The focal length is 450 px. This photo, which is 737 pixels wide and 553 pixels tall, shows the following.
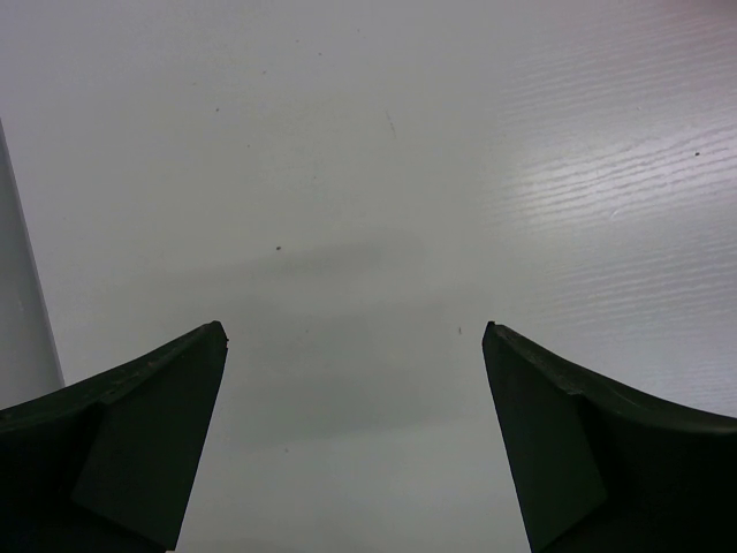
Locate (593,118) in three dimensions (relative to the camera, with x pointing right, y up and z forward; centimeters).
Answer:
(12.5, 9.0, 25.4)

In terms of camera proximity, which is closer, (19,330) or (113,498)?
(113,498)

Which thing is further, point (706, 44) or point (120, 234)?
point (120, 234)

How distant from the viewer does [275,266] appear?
0.301 meters

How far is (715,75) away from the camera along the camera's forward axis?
0.789 feet

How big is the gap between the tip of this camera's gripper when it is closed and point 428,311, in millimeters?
141

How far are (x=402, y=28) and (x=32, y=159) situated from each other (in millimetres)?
285

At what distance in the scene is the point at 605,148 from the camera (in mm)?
254

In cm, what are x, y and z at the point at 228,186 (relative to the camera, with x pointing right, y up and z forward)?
(-9.7, 6.1, 30.2)

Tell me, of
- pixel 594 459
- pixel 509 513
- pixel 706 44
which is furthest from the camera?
pixel 509 513

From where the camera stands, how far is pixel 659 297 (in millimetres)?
256

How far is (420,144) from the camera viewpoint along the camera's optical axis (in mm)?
275

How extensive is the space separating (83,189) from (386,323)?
242mm

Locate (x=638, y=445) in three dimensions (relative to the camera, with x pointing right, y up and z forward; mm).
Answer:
(38, -24, 63)

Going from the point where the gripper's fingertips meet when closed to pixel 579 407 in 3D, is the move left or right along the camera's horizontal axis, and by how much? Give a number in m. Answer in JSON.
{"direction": "right", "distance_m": 0.044}

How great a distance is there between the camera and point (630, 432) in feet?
0.213

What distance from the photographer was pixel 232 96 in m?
0.296

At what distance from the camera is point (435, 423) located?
0.289m

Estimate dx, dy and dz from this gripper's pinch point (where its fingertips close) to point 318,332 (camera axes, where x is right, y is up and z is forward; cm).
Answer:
(-2.9, -1.8, 15.0)

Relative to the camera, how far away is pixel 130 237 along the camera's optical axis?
1.055 ft

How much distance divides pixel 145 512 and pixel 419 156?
231 mm

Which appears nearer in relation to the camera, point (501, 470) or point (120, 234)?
point (501, 470)

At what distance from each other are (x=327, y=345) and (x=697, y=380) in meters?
0.221

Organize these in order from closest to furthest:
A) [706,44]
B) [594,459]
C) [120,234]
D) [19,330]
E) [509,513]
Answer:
[594,459], [706,44], [509,513], [120,234], [19,330]

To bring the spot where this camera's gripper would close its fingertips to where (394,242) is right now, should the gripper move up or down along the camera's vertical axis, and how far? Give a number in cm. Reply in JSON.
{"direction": "up", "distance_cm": 4.0}

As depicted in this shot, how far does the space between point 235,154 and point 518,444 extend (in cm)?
25.7

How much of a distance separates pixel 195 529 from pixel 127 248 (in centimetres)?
21.4
